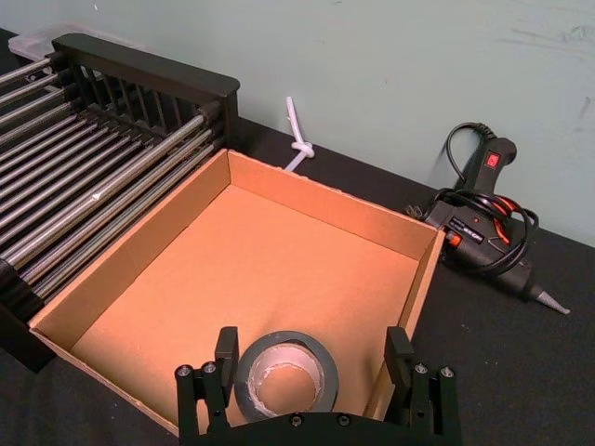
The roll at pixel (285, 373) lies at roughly 23.5 cm from the camera.
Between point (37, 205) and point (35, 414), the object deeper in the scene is point (37, 205).
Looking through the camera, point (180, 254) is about 29.6 cm away.
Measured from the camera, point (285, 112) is 41.1 cm away.
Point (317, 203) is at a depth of 31.6 cm.
